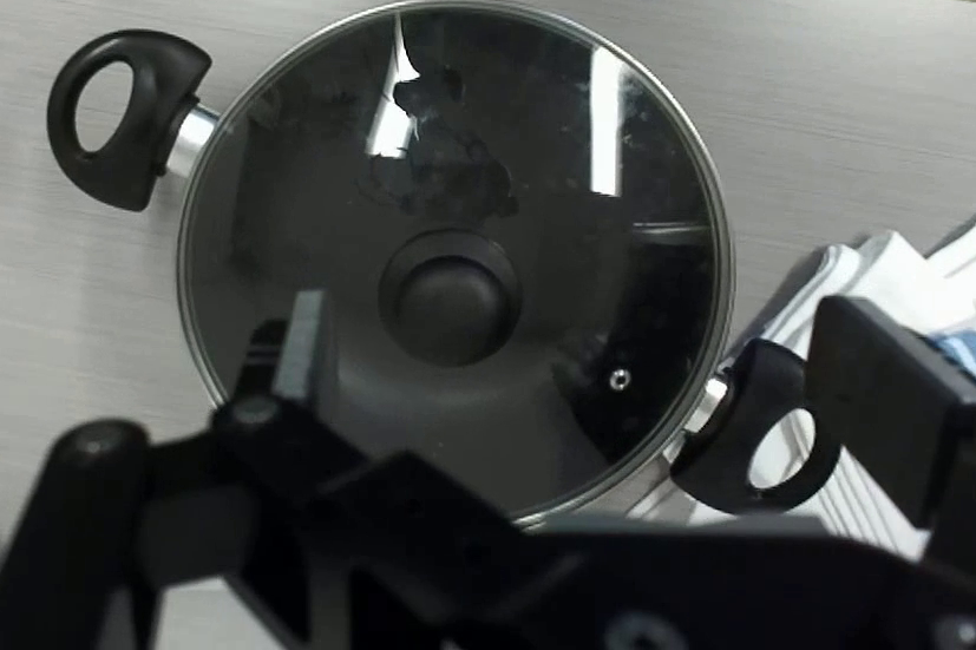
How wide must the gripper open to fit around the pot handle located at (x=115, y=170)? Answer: roughly 5.6 cm
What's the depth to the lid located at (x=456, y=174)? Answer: roughly 38.3 cm
